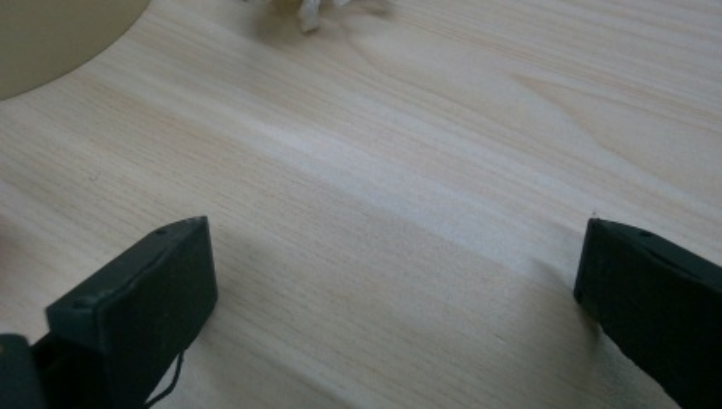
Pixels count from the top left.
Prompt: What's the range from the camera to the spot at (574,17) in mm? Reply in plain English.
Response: That's 148 mm.

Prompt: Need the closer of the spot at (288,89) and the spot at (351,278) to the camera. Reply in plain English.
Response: The spot at (351,278) is closest.

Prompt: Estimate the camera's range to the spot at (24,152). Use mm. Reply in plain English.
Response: 120 mm, roughly.

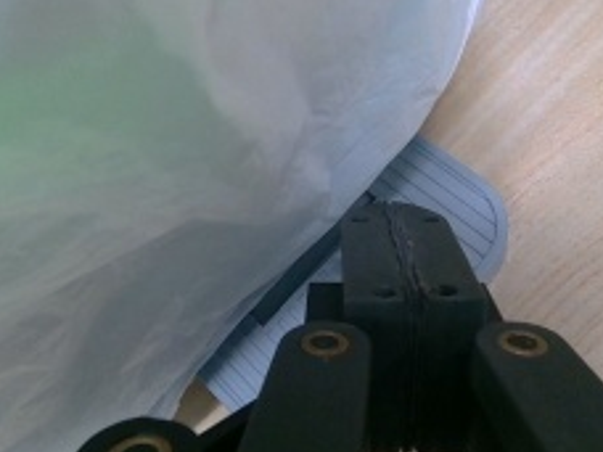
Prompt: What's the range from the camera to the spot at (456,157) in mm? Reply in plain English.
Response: That's 132 mm.

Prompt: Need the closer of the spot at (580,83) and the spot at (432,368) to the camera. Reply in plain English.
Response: The spot at (432,368) is closest.

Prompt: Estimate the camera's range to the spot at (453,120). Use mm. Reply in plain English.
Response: 137 mm, roughly.

